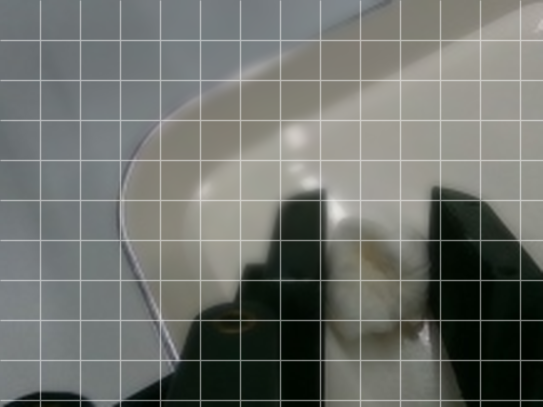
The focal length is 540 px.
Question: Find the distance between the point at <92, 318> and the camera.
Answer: It's about 12.5 cm away.

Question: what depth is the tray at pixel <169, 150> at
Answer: 12.7 cm or so.

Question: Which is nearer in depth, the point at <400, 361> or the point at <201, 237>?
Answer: Looks like the point at <400, 361>.

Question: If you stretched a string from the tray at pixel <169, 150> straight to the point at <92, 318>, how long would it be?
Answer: I'd say 4.1 cm.

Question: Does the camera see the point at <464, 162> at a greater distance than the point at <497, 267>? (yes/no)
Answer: Yes

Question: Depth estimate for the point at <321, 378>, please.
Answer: About 7.6 cm from the camera.

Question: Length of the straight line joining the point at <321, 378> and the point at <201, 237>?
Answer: I'd say 5.9 cm.

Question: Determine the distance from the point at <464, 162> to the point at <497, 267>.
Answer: About 6.2 cm.

